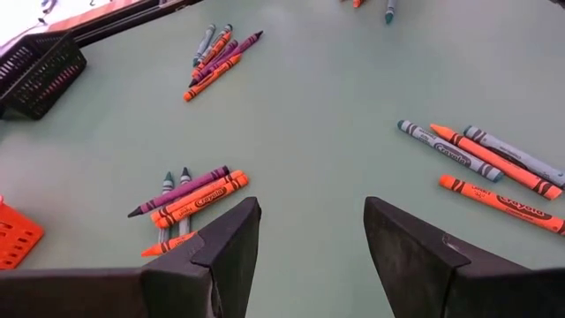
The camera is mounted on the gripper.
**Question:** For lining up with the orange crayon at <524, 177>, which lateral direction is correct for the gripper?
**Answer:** right

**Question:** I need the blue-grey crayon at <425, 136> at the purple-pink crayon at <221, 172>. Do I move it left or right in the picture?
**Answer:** left

